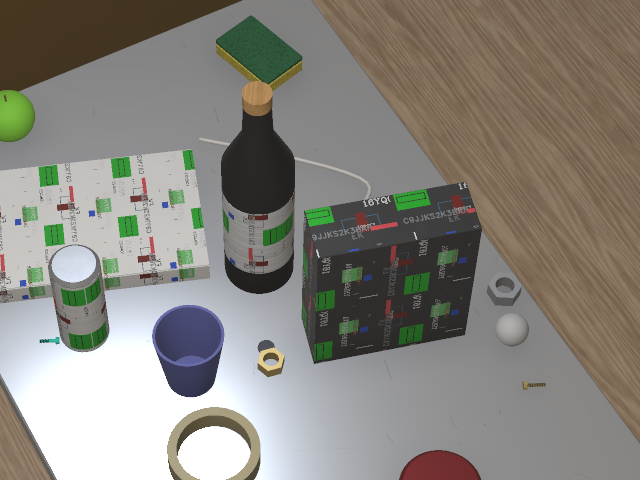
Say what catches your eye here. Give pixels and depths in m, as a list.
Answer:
- nut (507, 282): 2.045 m
- ball (512, 329): 1.981 m

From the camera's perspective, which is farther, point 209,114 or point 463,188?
point 209,114

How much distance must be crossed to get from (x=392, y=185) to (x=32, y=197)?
405mm

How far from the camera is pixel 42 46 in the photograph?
2327 millimetres

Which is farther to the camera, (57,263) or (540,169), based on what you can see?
(540,169)

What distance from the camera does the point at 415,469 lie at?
74.13 inches

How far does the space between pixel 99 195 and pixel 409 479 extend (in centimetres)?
48.7

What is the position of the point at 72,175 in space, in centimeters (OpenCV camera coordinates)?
(-27.7, -7.2, 209.3)

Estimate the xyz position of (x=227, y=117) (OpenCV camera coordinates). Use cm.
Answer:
(-10.8, -14.3, 217.6)

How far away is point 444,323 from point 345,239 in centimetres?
20.2

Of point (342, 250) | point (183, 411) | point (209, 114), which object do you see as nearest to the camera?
point (342, 250)

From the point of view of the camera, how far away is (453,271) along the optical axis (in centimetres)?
190.1

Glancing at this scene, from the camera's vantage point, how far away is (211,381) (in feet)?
6.41

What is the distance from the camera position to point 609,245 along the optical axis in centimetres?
287.4

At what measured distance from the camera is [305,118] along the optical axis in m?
2.18

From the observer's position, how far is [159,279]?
2.04 m

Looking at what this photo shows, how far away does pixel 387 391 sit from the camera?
1.97 m

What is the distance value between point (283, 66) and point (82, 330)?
0.43 metres
